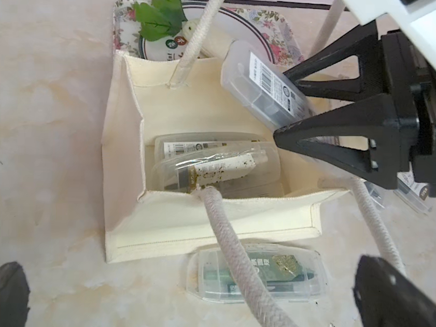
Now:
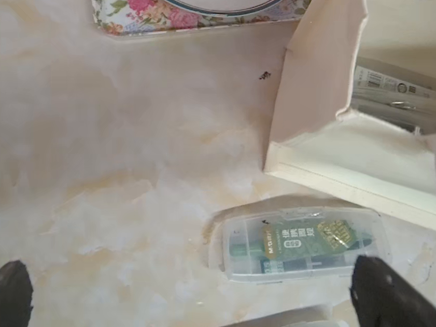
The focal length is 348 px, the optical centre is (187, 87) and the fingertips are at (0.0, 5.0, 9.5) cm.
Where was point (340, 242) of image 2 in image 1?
[289, 271]
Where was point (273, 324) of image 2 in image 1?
out of view
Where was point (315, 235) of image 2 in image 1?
[270, 264]
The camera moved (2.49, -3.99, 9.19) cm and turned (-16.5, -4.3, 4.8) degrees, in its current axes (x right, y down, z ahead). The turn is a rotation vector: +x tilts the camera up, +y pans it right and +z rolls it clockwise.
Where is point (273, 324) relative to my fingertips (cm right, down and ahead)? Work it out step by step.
Same point in image 1: out of view, so can't triangulate
Estimated depth ≈ 25.6 cm
Right of the camera ≈ 6.3 cm
Down from the camera ≈ 16.3 cm
Offset = (right, down, depth) - fingertips = (6.3, 16.3, 25.6) - (0.0, 5.0, 9.5) = (6.3, 11.3, 16.1) cm
Between the fingers? no
